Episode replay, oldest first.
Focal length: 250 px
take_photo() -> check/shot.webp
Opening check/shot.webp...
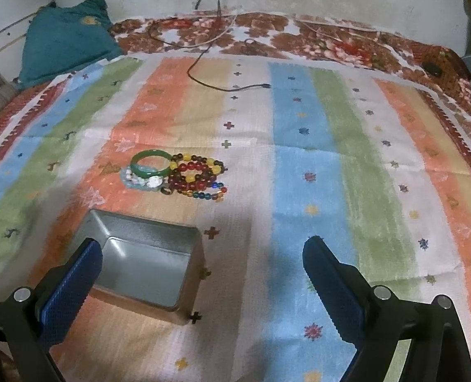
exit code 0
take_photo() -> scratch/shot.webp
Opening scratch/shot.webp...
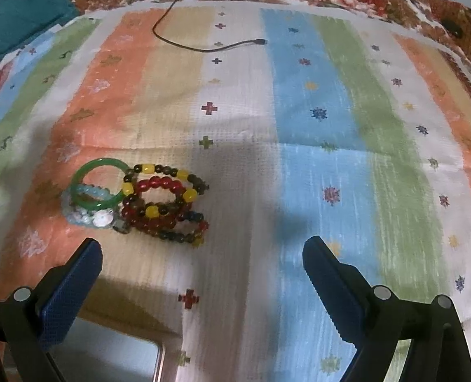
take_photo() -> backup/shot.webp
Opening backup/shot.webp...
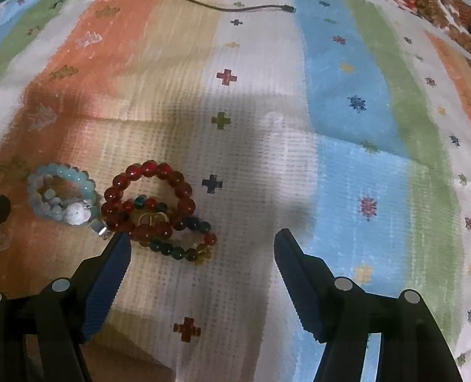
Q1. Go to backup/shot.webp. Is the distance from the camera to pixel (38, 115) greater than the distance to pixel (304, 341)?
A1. yep

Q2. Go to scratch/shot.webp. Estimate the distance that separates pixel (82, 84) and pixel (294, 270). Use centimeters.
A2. Straight line: 41 centimetres.

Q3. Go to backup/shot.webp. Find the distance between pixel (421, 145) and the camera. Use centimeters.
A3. 24 centimetres or so.

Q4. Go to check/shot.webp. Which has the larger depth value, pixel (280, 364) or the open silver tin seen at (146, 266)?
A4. the open silver tin seen at (146, 266)

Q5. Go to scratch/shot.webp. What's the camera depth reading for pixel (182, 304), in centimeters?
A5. Looks like 21 centimetres.

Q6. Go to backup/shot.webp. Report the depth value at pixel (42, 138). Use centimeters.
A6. That's 19 centimetres.

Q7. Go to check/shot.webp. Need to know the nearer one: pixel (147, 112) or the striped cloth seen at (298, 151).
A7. I'd say the striped cloth seen at (298, 151).

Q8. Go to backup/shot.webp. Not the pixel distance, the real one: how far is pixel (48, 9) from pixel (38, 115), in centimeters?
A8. ~27 centimetres

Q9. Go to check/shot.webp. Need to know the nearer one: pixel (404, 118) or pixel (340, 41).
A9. The closer one is pixel (404, 118).

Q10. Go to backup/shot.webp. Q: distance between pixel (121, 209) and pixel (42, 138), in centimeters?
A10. I'd say 12 centimetres.

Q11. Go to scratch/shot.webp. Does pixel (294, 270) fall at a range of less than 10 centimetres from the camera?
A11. nope

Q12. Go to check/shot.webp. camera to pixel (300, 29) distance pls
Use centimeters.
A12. That's 78 centimetres.

